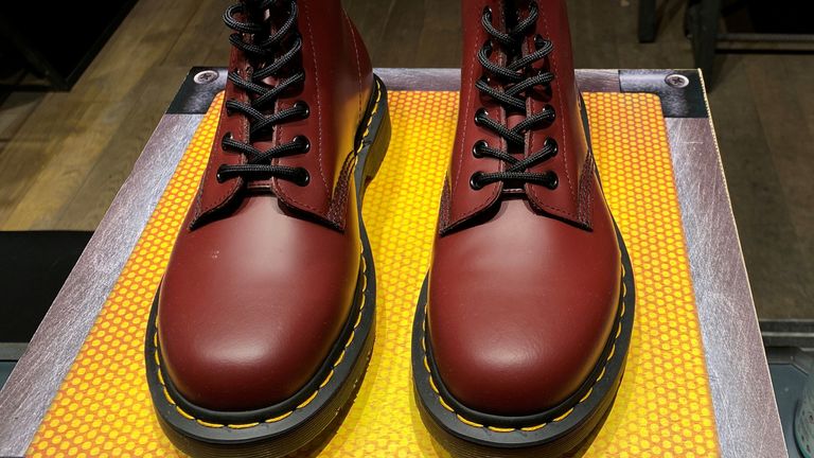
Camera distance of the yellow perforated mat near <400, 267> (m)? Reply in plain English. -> In camera coordinates, the yellow perforated mat near <400, 267> has a depth of 0.560 m.
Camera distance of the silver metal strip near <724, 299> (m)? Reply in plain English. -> In camera coordinates, the silver metal strip near <724, 299> has a depth of 0.535 m.
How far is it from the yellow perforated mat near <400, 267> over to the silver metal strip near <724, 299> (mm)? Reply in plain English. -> Measured point to point, the yellow perforated mat near <400, 267> and the silver metal strip near <724, 299> are 181 mm apart.
